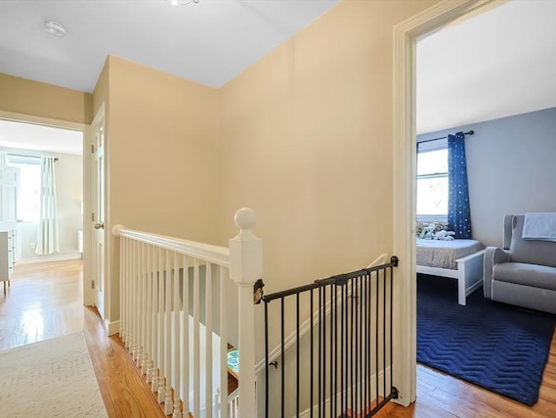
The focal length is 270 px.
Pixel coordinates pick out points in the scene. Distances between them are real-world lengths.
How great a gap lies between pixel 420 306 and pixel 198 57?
3.52 metres

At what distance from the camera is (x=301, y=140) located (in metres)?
2.06

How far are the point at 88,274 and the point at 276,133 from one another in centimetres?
272

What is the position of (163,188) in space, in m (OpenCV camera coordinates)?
(-1.16, -0.21, 2.75)

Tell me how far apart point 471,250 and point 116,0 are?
14.9ft

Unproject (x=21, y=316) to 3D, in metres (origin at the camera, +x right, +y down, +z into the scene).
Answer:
(-2.61, 1.10, 2.79)

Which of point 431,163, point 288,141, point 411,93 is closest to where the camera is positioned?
point 411,93

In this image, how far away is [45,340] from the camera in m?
2.30

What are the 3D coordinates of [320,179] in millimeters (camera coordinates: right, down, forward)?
(308, -209, 1907)

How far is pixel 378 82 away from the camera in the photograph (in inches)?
61.1

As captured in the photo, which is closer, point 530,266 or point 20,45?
point 20,45

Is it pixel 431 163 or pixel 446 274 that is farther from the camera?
pixel 431 163

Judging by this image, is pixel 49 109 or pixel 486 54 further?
pixel 49 109

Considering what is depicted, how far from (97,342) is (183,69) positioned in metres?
2.60

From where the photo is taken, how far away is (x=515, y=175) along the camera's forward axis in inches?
152

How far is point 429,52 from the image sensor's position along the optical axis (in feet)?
7.75

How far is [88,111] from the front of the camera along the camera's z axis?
10.2 ft

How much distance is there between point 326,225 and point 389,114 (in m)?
0.80

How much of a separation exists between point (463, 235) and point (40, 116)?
582 centimetres

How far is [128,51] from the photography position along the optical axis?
7.76 feet

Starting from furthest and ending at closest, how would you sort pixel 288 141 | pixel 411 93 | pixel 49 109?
pixel 49 109 > pixel 288 141 > pixel 411 93

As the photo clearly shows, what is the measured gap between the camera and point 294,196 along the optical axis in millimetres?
2133

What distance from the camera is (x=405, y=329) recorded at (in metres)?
1.43
